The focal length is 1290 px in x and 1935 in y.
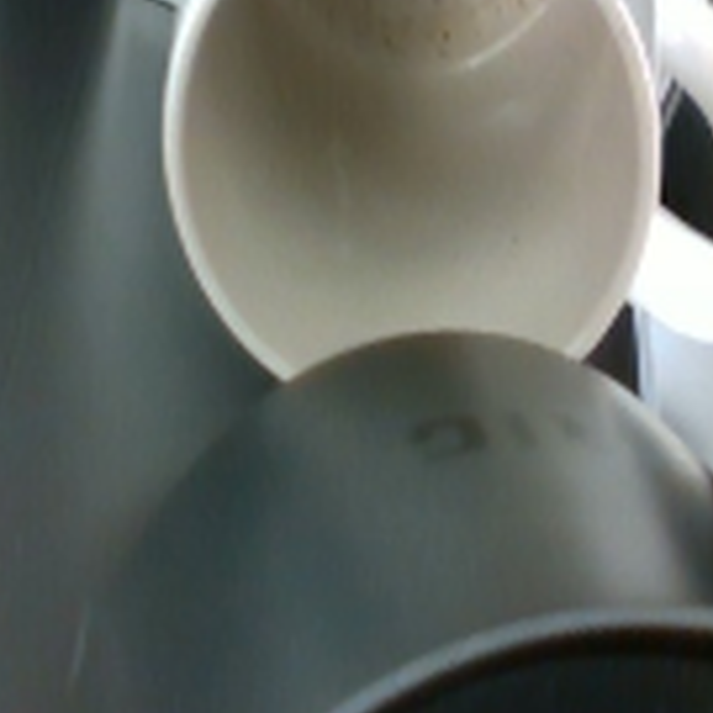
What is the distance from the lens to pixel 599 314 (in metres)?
0.263

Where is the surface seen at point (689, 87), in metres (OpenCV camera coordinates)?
(0.078, -0.042, 0.309)

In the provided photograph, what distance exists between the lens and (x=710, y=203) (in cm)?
37.0

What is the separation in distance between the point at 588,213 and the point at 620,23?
4.8cm

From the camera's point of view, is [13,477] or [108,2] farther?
[108,2]

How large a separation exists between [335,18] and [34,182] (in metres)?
0.081

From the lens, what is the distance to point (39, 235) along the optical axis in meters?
0.290

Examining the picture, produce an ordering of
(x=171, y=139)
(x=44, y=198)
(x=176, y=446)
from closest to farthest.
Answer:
(x=171, y=139)
(x=176, y=446)
(x=44, y=198)

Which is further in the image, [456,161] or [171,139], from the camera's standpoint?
[456,161]

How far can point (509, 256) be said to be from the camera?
0.291 m

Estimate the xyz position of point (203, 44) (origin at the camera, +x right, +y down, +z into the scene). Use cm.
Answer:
(-3.0, -4.1, 25.3)

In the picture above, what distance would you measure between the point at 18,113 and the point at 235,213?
65 mm

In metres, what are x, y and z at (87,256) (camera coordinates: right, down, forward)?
(-0.061, -0.015, 0.291)

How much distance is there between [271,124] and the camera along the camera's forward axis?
30.2cm

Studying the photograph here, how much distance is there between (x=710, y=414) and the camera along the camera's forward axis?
1.191 ft

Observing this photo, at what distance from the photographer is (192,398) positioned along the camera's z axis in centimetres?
27.9

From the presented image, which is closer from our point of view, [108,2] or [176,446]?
[176,446]

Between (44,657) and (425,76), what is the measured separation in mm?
144

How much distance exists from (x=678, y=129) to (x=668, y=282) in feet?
0.322

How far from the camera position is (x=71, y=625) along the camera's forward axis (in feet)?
0.801

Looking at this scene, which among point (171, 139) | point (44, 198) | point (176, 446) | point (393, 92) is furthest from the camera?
point (393, 92)

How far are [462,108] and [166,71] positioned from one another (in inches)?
3.00

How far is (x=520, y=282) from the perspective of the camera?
11.24 inches
